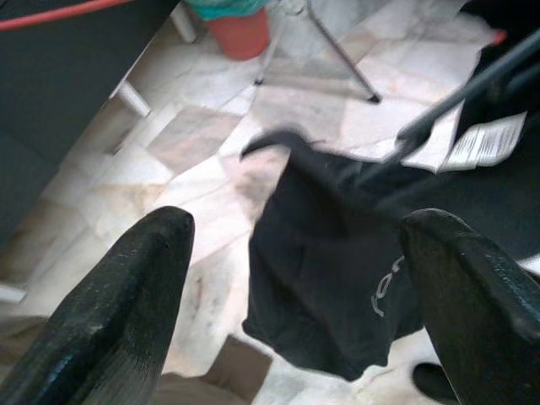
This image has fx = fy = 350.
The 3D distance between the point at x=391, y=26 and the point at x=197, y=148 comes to 72 cm.
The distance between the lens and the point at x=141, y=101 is 112 cm.
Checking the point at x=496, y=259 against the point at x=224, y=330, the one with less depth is the point at x=496, y=259.
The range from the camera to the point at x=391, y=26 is 107 cm.
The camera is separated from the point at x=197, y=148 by 105 cm.
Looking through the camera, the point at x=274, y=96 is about 106 cm away.
